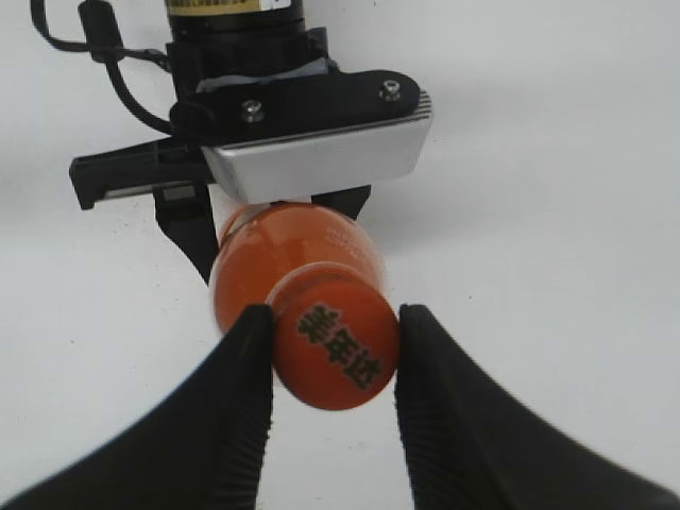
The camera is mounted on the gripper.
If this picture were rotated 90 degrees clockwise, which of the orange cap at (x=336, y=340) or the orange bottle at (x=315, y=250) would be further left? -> the orange cap
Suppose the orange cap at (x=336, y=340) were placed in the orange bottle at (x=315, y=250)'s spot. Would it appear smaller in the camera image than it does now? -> yes
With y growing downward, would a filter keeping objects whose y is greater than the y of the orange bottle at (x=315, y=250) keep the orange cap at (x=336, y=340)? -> yes
